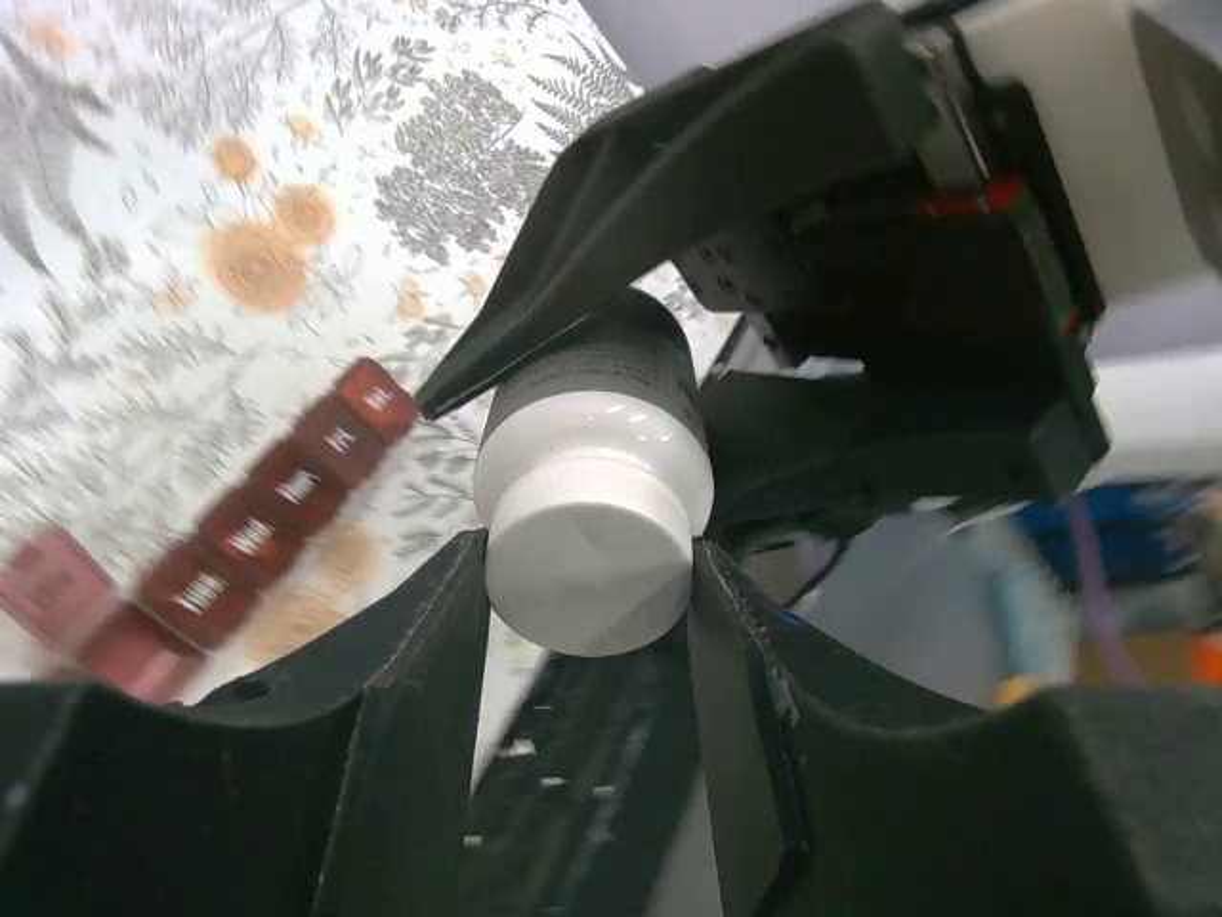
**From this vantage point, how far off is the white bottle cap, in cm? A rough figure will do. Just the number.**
13

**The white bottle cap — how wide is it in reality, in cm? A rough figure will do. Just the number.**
4

